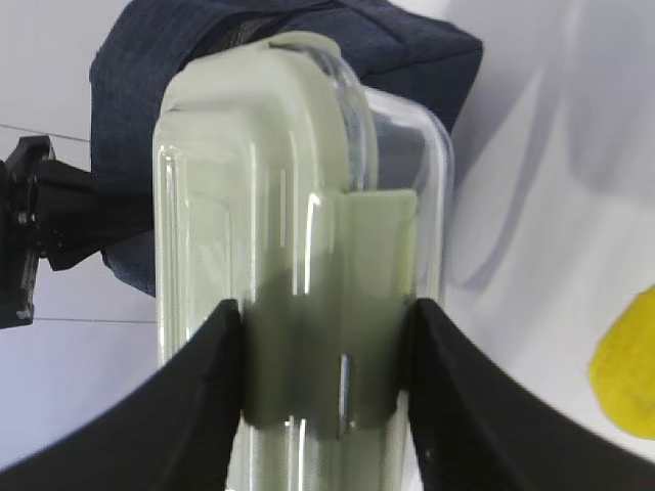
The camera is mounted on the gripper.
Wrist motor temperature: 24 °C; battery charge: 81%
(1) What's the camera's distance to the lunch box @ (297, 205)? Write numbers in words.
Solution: Ninety-nine millimetres
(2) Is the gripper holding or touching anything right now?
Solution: Yes, its fingers appear to be closed on a pale green plastic object.
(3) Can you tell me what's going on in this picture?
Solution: A close-up view shows dark gripper fingers at a glossy pale green plastic item, with dark fabric behind it and something yellow off to the right on a pale surface.
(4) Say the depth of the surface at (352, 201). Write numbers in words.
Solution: Ninety-six millimetres
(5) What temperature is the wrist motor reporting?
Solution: 24 °C
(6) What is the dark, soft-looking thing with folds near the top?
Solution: Some dark fabric, possibly a bag
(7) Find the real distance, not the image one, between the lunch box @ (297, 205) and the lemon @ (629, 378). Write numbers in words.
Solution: One hundred seventy-nine millimetres
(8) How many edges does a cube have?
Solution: A cube has 12 edges.
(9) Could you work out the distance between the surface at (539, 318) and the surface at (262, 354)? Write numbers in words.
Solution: Two hundred twenty-eight millimetres
